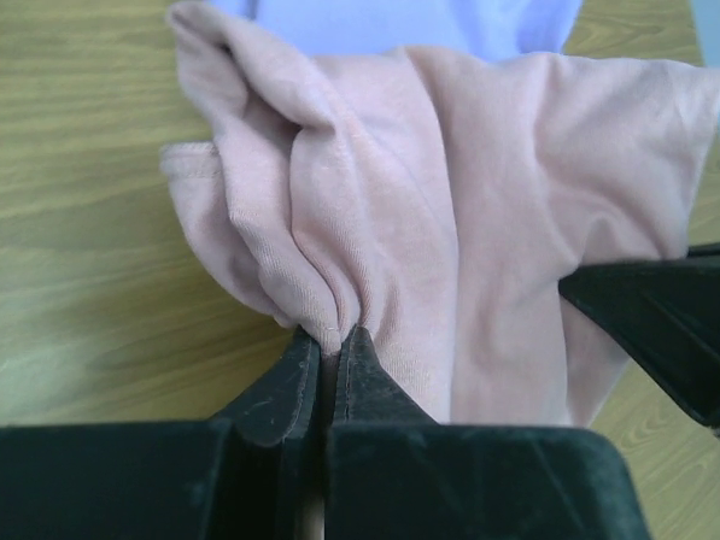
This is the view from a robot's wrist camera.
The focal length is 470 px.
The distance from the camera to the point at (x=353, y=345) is 120 mm.
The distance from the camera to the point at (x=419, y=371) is 155 mm.
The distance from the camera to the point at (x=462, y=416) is 206 mm.
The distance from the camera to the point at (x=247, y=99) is 144 mm.
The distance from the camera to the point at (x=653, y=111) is 194 mm.
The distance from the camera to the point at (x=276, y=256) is 125 mm.
